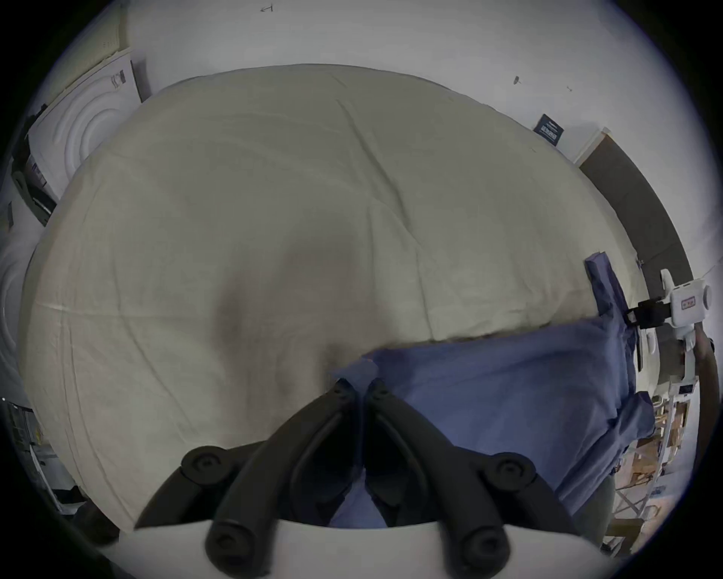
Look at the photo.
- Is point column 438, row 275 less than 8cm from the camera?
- nope
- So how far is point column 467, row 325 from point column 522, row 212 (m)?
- 0.209m
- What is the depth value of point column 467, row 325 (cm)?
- 15.0cm
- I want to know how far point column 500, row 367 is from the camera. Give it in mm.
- 144mm
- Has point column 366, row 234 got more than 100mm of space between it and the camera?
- yep
